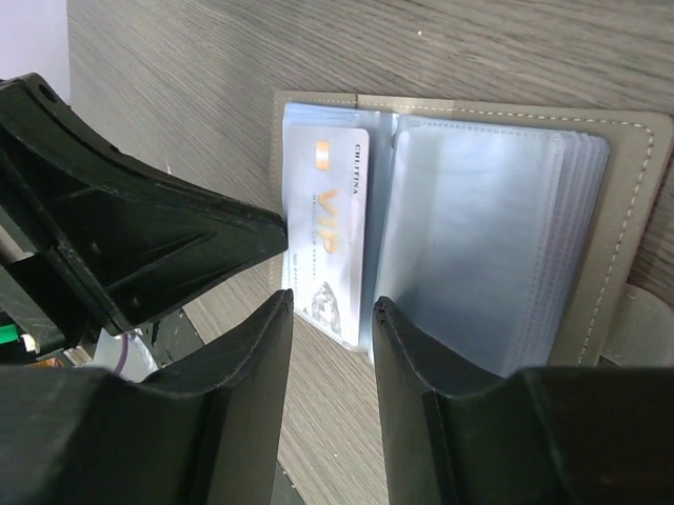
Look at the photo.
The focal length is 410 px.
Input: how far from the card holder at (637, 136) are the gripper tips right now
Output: 102 millimeters
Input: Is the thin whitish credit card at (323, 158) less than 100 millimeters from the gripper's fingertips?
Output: yes
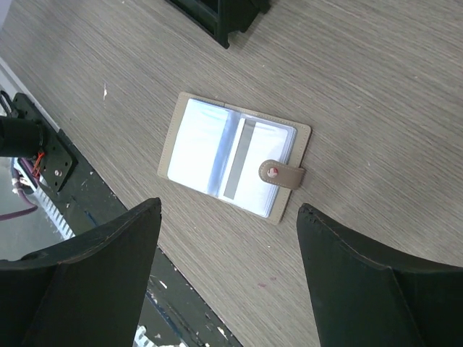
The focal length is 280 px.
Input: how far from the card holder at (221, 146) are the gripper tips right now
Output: 164 millimeters
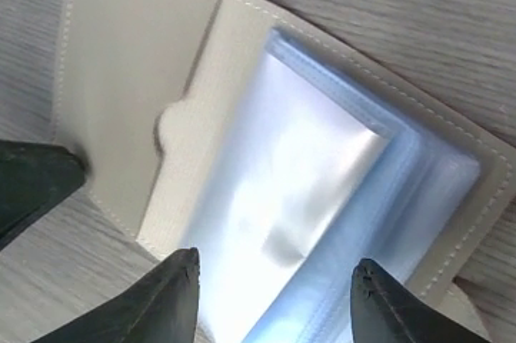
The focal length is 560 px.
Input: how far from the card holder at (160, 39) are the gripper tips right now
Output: 88 millimeters
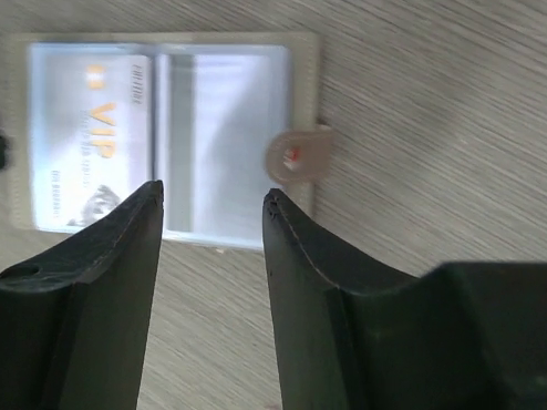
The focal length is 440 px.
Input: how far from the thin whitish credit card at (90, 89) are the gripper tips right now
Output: 96 millimeters
